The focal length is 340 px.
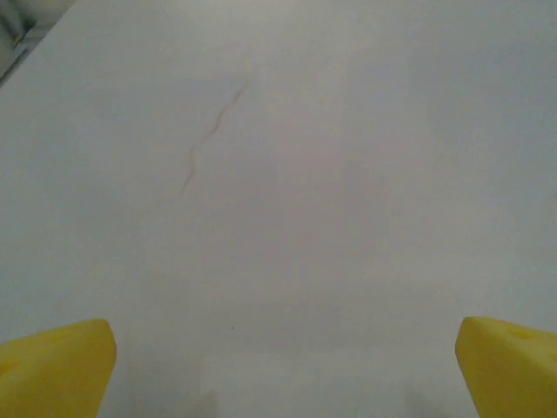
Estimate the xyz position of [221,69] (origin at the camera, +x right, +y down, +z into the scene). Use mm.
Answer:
(-44, -107, 262)

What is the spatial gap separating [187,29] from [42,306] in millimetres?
260

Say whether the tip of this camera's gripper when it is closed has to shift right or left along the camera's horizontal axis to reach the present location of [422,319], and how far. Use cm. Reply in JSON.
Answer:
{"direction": "right", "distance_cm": 5.5}

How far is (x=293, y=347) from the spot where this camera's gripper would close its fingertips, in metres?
0.045

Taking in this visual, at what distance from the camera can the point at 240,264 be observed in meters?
0.159

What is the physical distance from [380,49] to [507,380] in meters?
0.241

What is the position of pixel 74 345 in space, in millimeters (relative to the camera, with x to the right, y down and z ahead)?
(-47, 32, 79)

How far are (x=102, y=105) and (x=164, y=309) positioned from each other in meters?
0.176

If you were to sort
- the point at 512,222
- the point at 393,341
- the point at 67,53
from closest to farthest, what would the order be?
1. the point at 393,341
2. the point at 512,222
3. the point at 67,53

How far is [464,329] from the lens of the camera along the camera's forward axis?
0.091 m

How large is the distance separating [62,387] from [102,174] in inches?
6.13

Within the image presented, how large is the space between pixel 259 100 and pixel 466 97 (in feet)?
0.433

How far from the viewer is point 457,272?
0.475 ft

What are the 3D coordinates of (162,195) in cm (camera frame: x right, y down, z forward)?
(-6.5, -0.7, 19.0)

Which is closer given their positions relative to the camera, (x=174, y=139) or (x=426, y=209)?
(x=426, y=209)

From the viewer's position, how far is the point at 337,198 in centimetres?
17.5

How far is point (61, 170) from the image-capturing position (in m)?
0.212

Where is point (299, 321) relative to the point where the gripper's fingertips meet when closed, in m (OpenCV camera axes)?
(0.007, 0.011, 0.046)

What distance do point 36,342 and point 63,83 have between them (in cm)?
26.8

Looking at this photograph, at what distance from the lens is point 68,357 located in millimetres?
77

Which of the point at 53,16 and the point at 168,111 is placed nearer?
the point at 168,111

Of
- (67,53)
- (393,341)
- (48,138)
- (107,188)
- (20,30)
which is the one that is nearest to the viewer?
(393,341)

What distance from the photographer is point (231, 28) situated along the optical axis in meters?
0.302

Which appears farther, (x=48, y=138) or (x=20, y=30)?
(x=20, y=30)

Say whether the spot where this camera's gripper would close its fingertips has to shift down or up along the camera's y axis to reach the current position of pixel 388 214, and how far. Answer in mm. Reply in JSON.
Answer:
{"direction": "up", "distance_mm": 32}

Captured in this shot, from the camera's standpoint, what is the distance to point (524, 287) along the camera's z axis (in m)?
0.138

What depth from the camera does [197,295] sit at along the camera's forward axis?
15.2cm
